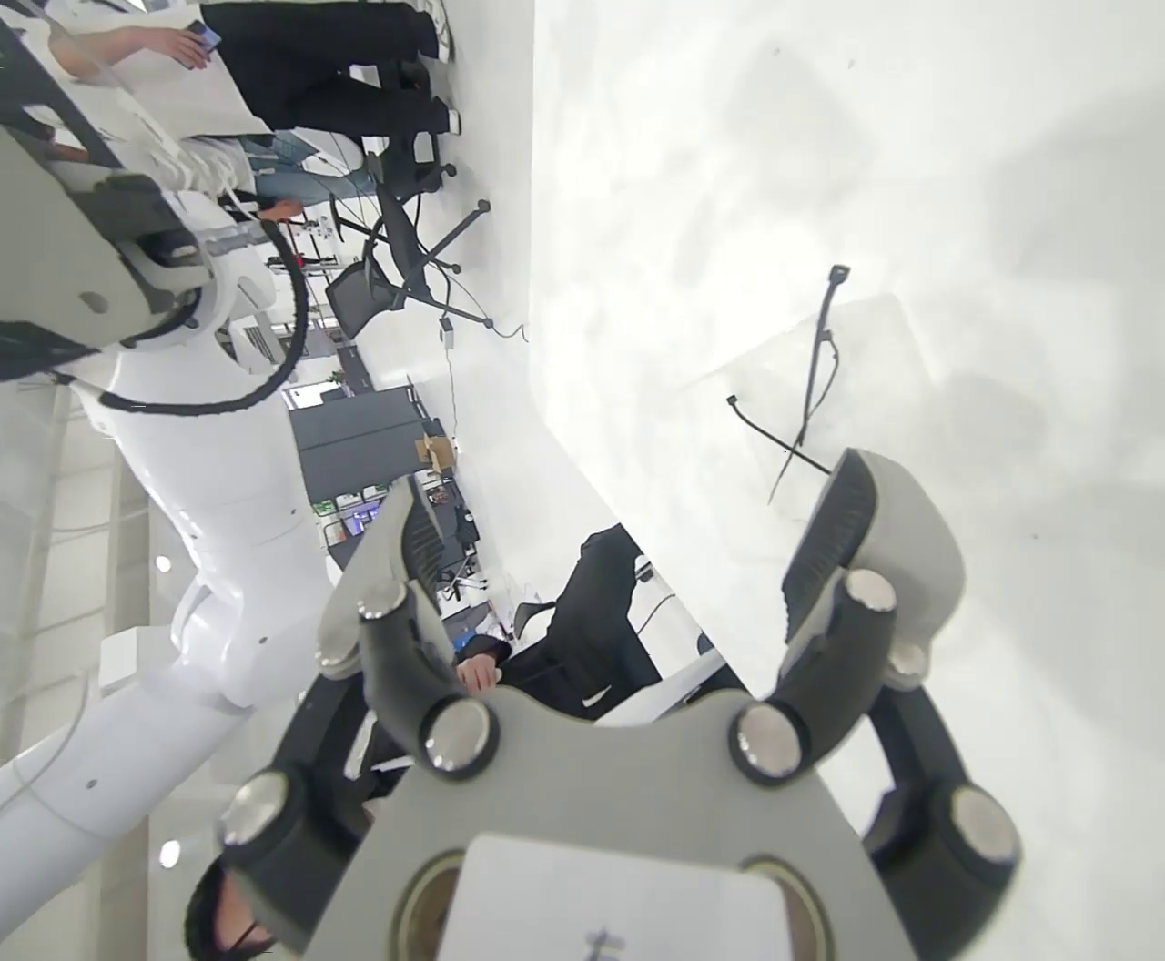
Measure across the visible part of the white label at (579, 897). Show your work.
True size ≈ 3.6 cm
Edges: (454, 897), (782, 897)
Size in the image = 782 − 454 = 328 px
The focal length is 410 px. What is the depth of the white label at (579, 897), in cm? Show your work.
Distance = focal length × true size ÷ size in the image = 410 × 3.6 ÷ 328 = 4.5 cm
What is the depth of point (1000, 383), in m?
0.128
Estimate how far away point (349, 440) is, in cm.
425.7
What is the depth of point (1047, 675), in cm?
14.1
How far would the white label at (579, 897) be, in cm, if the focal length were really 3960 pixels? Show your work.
Distance = focal length × true size ÷ size in the image = 3960 × 3.6 ÷ 328 = 43.5 cm
